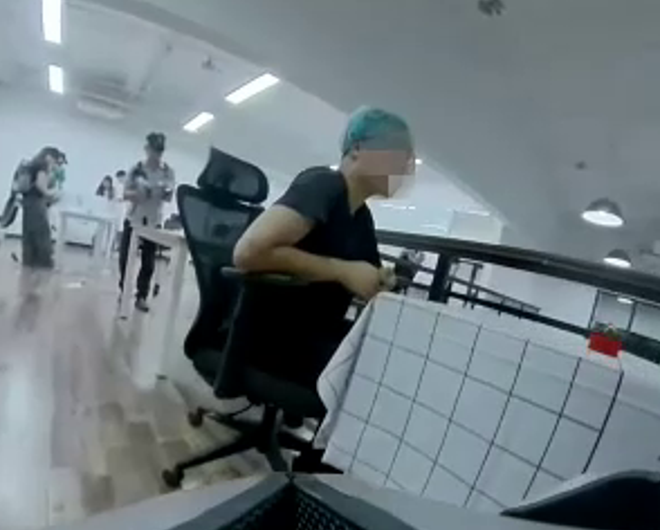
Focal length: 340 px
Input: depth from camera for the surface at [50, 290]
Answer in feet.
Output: about 8.1 feet
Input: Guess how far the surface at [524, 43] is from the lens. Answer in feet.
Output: about 10.0 feet
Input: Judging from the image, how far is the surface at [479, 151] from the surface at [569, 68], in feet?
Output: about 4.6 feet
